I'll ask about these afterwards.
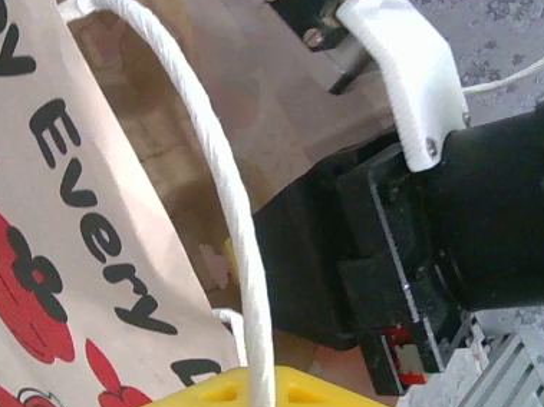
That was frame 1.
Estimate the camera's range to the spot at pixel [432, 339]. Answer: 0.153 m.
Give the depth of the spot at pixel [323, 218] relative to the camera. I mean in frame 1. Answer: 0.184 m.
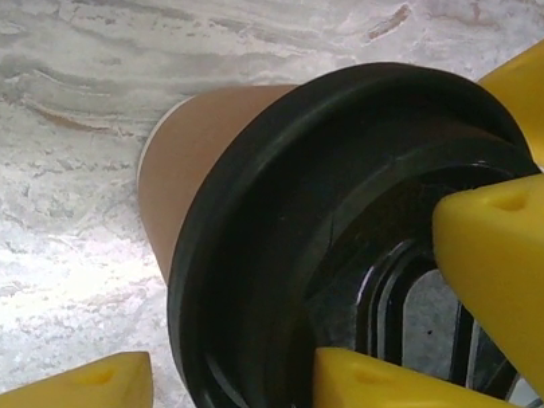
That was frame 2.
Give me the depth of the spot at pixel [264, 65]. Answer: 0.192 m.
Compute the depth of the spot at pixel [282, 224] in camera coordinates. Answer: 0.088 m.
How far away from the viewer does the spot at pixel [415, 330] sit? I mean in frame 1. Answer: 0.153 m.
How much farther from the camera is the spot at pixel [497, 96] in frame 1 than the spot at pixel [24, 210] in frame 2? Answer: 0.484 m.
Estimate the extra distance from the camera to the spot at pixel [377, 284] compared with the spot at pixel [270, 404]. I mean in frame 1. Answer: 0.083 m.
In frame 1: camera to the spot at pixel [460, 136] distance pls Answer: 0.169 m.
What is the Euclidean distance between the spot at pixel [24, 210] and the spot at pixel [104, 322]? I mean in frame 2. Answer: 0.049 m.
